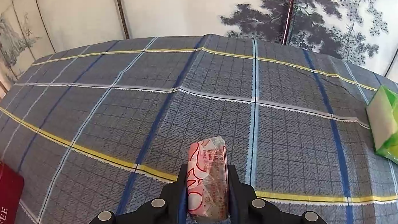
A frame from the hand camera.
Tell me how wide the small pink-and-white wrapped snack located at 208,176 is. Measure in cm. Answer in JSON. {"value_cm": 2.4}
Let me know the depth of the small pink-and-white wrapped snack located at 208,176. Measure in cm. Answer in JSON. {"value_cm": 10.4}
